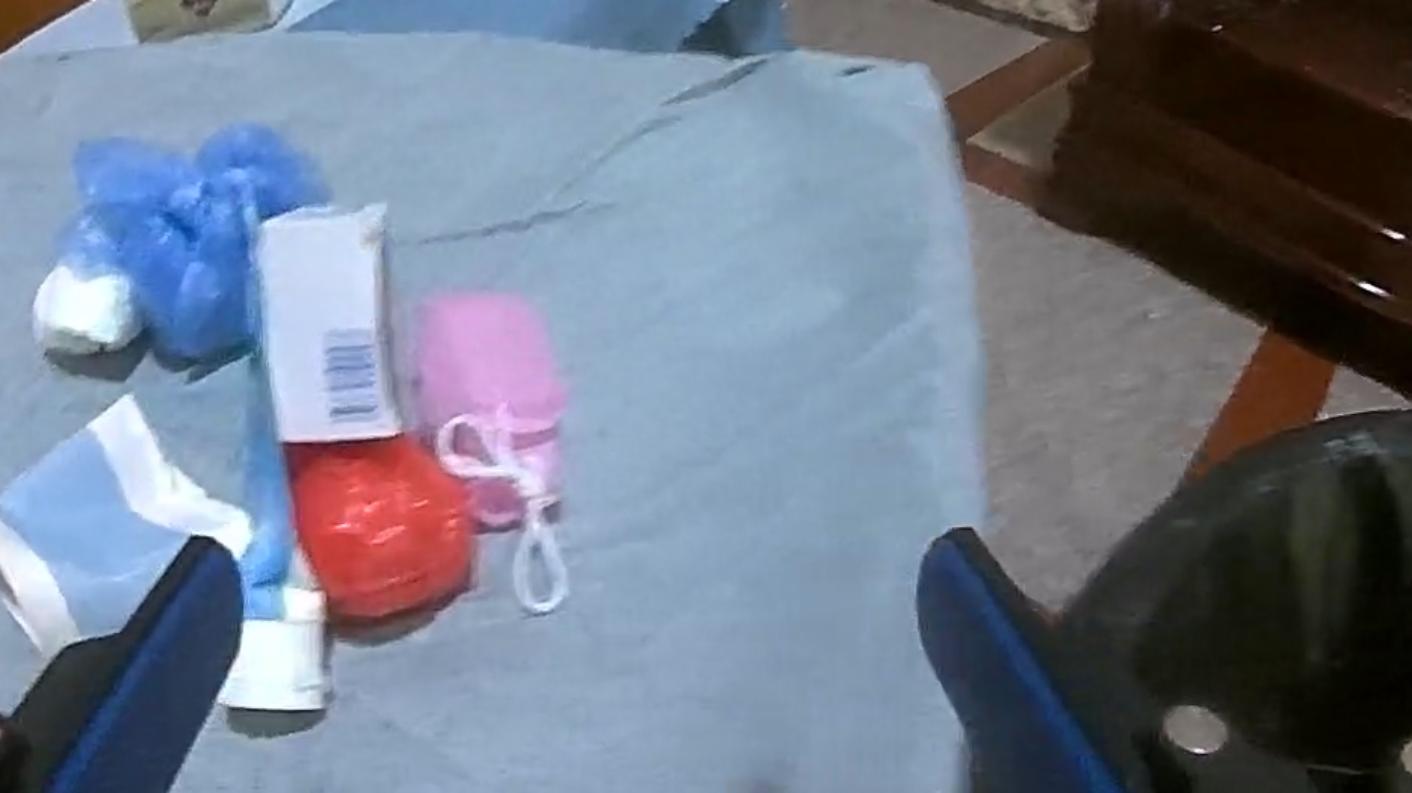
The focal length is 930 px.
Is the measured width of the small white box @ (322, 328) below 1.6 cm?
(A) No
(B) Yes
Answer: (A)
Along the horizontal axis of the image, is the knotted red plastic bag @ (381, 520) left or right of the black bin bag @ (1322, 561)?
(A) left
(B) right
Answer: (A)
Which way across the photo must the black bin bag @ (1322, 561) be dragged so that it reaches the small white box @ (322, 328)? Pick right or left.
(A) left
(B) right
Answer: (A)
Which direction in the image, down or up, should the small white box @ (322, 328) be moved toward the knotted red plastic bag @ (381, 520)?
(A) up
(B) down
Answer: (B)
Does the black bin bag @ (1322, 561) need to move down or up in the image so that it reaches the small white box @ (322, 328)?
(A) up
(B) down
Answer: (A)
